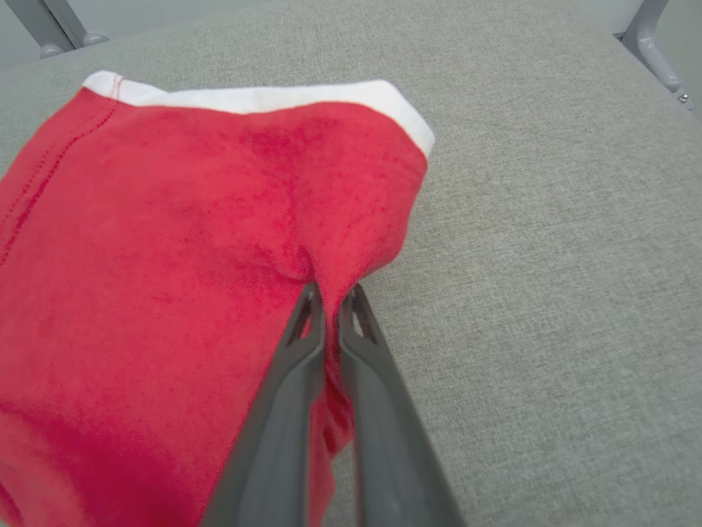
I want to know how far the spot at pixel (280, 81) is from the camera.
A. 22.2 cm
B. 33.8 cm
A
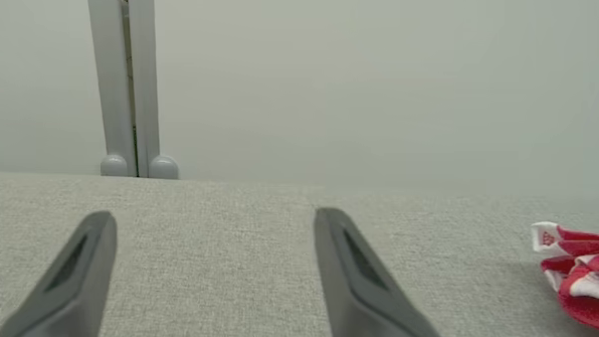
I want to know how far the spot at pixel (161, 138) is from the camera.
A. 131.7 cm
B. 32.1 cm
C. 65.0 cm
C
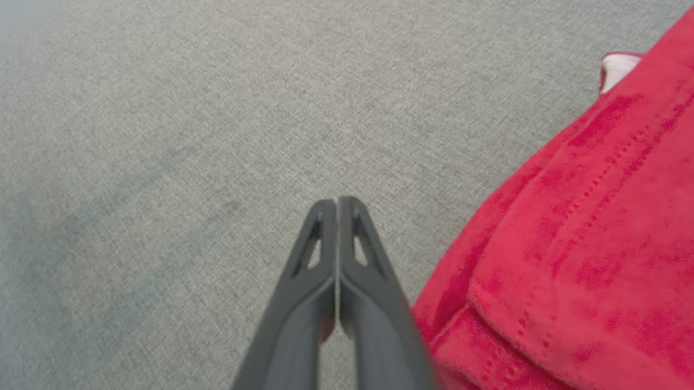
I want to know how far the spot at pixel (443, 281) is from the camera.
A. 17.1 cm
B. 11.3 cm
B
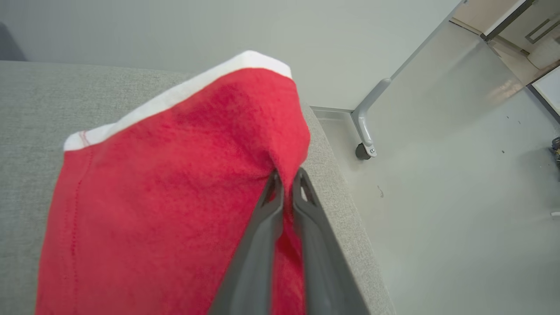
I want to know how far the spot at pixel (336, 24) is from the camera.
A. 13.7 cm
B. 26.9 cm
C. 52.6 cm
C
